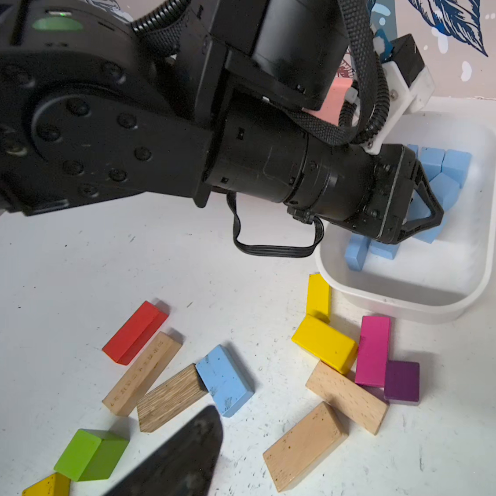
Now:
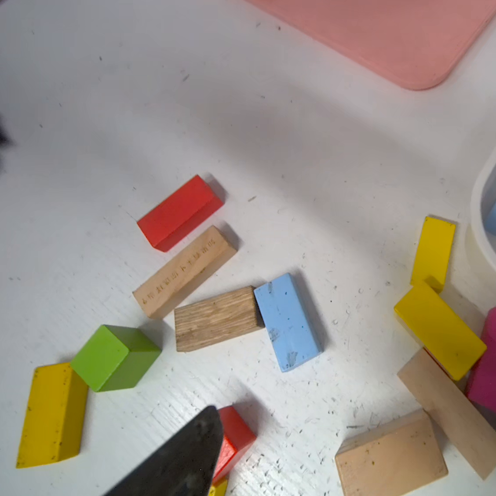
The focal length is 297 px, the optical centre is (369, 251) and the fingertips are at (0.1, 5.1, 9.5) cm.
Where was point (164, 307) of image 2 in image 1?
[128, 403]
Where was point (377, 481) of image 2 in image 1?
[294, 458]
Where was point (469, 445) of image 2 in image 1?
[360, 414]
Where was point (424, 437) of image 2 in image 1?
[321, 415]
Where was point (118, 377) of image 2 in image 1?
[94, 466]
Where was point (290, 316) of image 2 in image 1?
[224, 373]
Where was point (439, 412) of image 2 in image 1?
[336, 399]
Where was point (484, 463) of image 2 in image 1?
[372, 422]
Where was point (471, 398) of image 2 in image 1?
[357, 381]
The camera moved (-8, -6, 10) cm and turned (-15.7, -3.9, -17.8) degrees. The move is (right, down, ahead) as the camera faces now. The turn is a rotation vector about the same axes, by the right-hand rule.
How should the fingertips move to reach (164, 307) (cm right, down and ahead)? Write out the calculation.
Same point in image 1: (128, 403)
Lens distortion: small, but non-square pixels can throw off triangulation
Depth ≈ 22.4 cm
Right of the camera ≈ -15.6 cm
Down from the camera ≈ 3.9 cm
From the fingertips = (right, down, depth) - fingertips = (-15.6, 3.9, 22.4) - (0.1, 5.1, 9.5) = (-15.7, -1.2, 12.9) cm
Would closing now pinch that exact spot? no
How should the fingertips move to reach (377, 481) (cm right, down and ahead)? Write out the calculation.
Same point in image 1: (294, 458)
Lens distortion: small
Corrected for the turn = (294, 458) rotated by (15.7, 3.9, 17.8) degrees = (283, 329)
Disparity in y = 329 - 481 = -152 px
Pixels from centre = 329 - 251 = 78 px
Depth = (focal length · move down - pixels from centre · move ahead) / disparity = (297 · (-6) - 78 · 10) / (-152) = (-1782 - 780) / (-152) = -2562 / (-152) = 16.9 cm
Right of the camera ≈ 0.4 cm
Down from the camera ≈ 12.3 cm
From the fingertips = (right, down, depth) - fingertips = (0.4, 12.3, 16.9) - (0.1, 5.1, 9.5) = (0.3, 7.2, 7.4) cm
Would closing now pinch that exact spot? no
